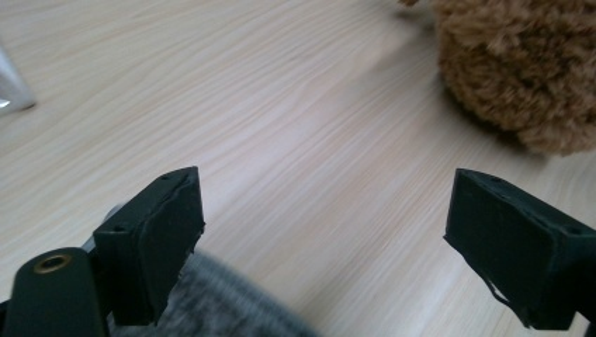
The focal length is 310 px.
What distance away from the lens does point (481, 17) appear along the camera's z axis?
7.57 inches

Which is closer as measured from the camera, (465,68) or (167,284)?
(167,284)

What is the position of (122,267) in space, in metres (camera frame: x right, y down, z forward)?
(-0.037, 0.021, 0.063)

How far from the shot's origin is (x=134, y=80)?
230mm

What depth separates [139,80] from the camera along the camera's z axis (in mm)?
231

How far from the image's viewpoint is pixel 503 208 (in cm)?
7.4

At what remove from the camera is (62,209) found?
17.0cm

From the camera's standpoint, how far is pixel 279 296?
156 mm

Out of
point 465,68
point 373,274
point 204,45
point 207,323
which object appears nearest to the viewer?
point 207,323

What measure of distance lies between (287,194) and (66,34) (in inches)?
9.26

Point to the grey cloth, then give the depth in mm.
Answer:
(227, 304), 143 mm

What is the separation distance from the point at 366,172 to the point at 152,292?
16.0 cm

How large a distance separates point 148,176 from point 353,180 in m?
0.129

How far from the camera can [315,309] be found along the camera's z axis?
15.5cm

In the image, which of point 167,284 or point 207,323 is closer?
point 167,284

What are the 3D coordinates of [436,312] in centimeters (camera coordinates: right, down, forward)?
(7.3, 7.6, 15.9)

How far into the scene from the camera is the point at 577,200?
0.208 metres

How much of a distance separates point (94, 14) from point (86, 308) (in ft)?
1.021
